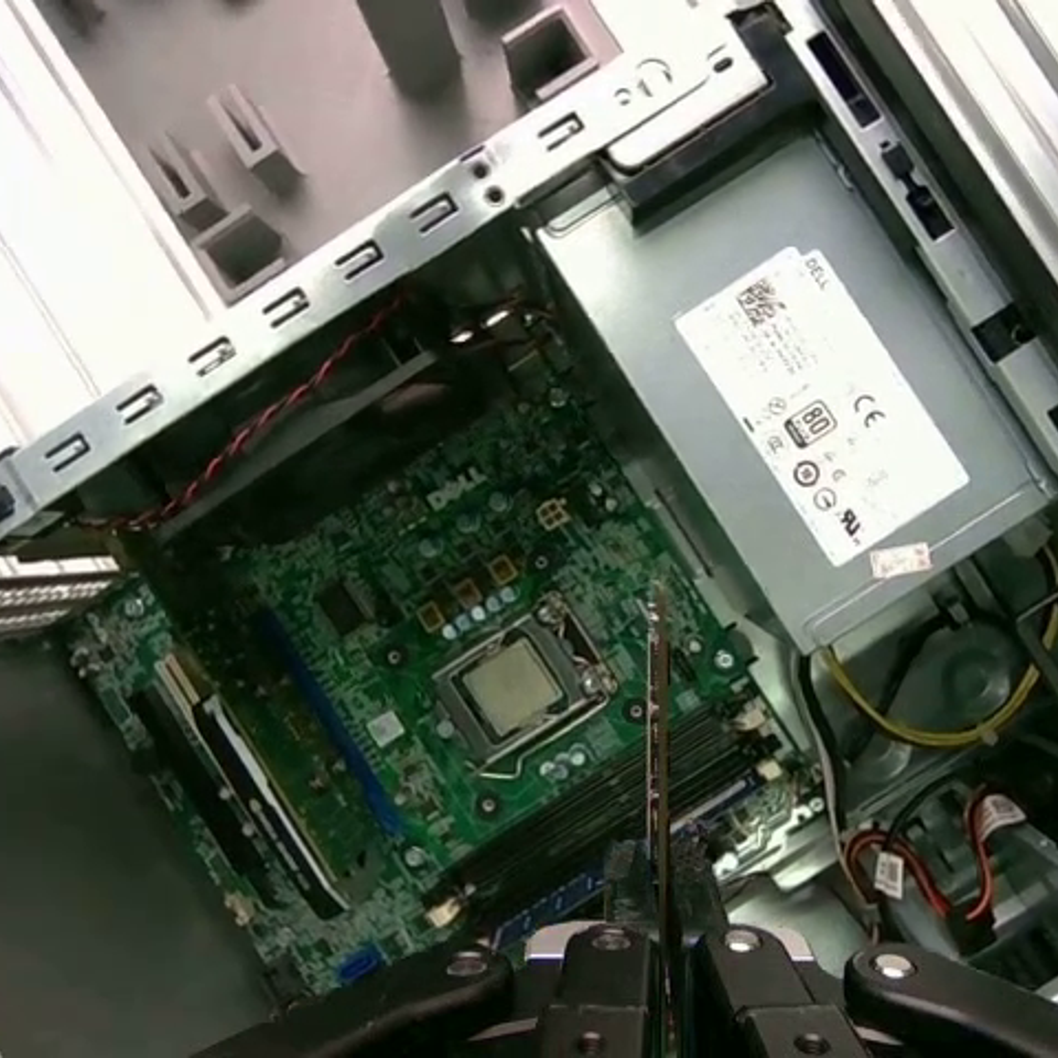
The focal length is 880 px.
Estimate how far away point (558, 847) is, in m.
0.37
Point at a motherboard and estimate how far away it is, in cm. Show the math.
Location: (382, 706)
Edge pixels: (177, 813), (692, 577)
Apparent span = √((692 − 177)² + (813 − 577)²) = 566 px
Actual span ≈ 24.4 cm
Depth = focal length × actual span ÷ apparent span = 880 × 24.4 ÷ 566 = 37.9 cm
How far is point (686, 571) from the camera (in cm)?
37.6
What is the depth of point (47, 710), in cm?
34.7
